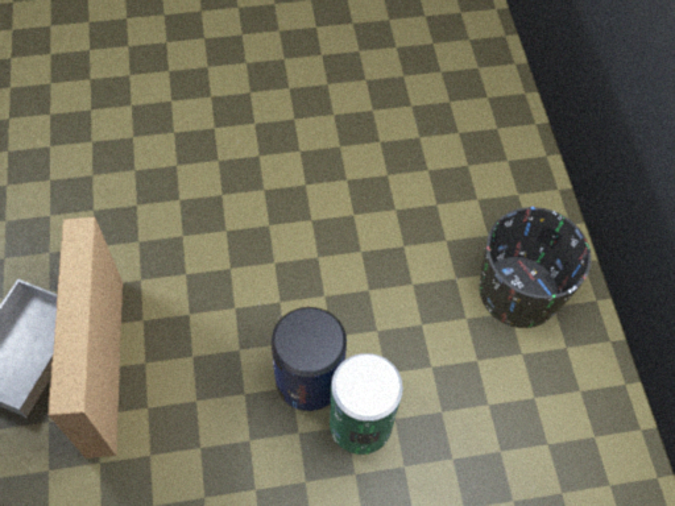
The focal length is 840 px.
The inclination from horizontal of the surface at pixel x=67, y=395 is 0°.
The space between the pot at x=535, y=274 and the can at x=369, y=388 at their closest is 157 mm.
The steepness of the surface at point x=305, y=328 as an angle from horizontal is 0°.
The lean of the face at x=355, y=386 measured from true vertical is 90°.
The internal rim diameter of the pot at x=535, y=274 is 105 mm.
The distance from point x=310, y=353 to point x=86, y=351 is 208 mm.
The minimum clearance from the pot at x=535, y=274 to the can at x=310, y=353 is 172 mm.
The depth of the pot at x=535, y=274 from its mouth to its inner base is 93 mm.
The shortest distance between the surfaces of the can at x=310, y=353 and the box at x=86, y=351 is 167 mm.
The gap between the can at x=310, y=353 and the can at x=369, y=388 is 5 mm.
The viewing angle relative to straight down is 29°.
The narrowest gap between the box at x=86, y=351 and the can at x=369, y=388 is 222 mm.
